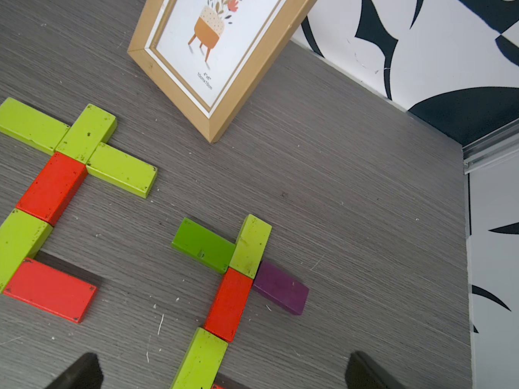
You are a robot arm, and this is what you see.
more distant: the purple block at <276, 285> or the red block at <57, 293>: The purple block.
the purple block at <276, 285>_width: 3 cm.
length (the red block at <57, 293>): 6 cm.
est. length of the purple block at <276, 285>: 6 cm.
